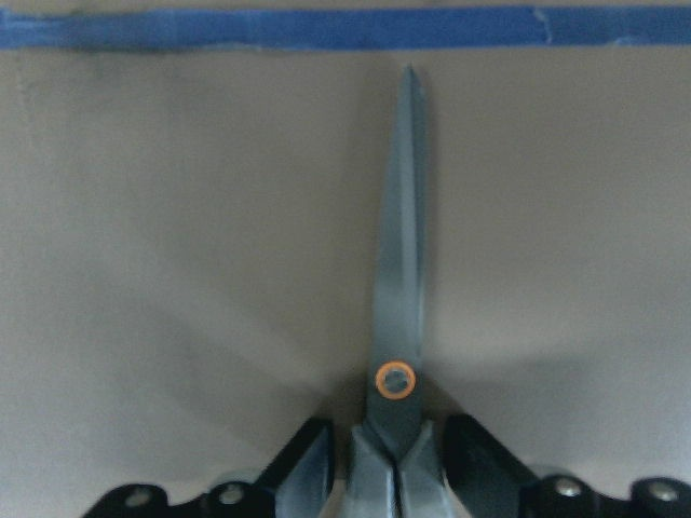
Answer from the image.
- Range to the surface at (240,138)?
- Approx. 13.2 centimetres.
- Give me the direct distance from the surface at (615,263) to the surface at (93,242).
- Approx. 14.5 centimetres.
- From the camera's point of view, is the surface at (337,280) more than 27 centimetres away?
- No.
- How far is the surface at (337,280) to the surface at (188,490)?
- Approx. 7.7 centimetres.
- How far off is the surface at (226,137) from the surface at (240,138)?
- Approx. 0.4 centimetres.
